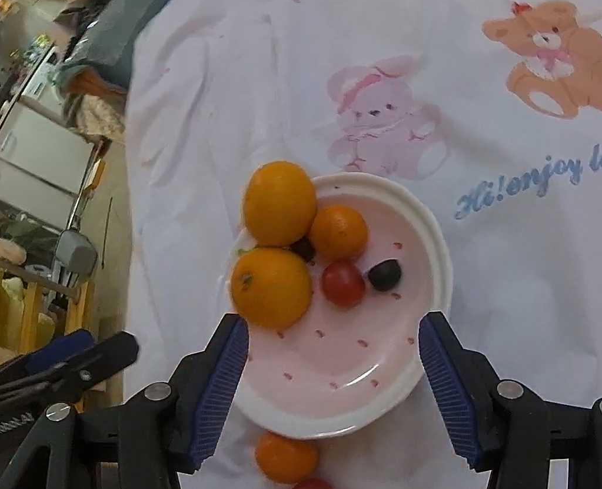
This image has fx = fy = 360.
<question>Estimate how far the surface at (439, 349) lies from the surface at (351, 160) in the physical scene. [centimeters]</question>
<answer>22.7 centimeters</answer>
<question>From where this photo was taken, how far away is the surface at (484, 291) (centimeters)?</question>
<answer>20.0 centimeters</answer>
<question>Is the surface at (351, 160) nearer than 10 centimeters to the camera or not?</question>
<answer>nope</answer>
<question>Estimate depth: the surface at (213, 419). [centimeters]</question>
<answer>8.4 centimeters</answer>
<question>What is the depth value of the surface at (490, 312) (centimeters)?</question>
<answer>19.3 centimeters</answer>
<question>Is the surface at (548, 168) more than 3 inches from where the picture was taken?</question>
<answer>yep</answer>
